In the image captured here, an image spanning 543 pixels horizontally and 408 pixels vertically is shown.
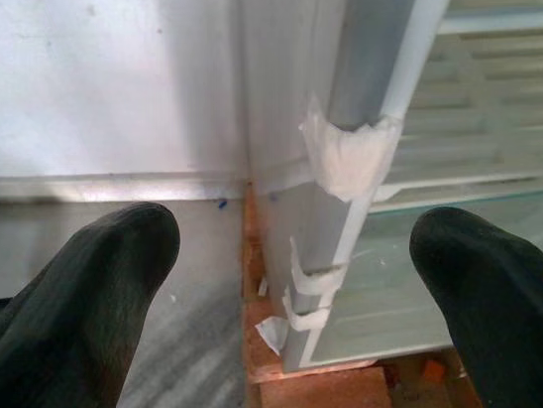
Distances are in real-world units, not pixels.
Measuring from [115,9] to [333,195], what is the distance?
52.8 cm

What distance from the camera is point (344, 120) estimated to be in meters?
0.132

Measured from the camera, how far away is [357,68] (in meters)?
0.117

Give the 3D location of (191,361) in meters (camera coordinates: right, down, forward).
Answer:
(-0.142, 0.281, 0.719)

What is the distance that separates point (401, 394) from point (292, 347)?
371mm

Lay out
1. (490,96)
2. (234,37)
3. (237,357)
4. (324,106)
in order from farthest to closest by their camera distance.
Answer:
(237,357) > (234,37) > (490,96) > (324,106)

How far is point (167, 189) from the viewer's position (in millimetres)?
870

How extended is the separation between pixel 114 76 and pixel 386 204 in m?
0.508

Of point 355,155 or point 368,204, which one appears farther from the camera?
point 368,204

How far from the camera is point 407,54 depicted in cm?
11.6

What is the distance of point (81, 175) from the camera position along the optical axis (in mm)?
836

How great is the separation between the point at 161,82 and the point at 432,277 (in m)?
0.640

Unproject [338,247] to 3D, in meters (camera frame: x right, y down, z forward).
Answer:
(0.035, 0.023, 0.211)

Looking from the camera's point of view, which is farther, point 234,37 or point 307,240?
point 234,37

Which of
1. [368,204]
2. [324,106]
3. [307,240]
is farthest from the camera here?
[307,240]

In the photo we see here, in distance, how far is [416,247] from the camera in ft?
0.337

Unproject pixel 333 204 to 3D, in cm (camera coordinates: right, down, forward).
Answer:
(2.6, 0.0, 17.3)

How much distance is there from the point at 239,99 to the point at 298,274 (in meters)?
0.503

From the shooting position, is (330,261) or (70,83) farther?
(70,83)

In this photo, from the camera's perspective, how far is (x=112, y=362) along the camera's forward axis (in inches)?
2.76

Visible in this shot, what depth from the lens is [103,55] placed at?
60.8 cm

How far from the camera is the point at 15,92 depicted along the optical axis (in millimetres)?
654

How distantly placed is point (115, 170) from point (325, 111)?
774 millimetres
